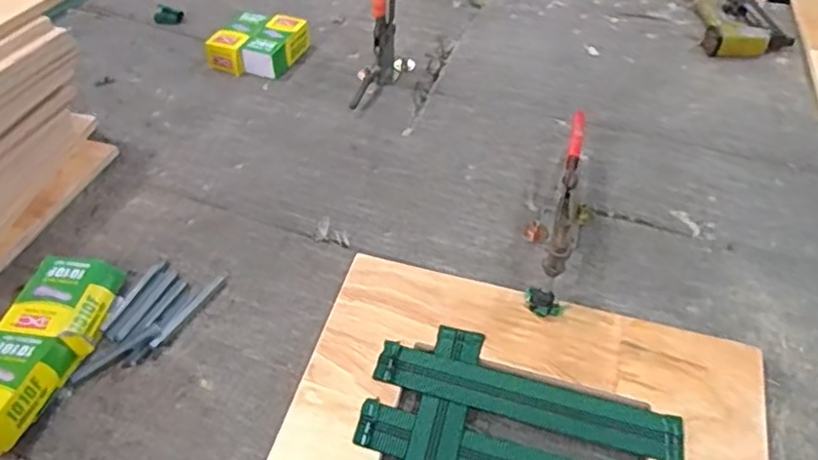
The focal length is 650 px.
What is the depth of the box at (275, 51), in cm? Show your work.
Edges: (303, 18), (251, 75)
True span ≈ 13.4 cm
Span in the image = √((303 − 251)² + (75 − 18)²) = 77 px
Distance = focal length × true span / span in the image = 650 × 13.4 / 77 = 113.1 cm
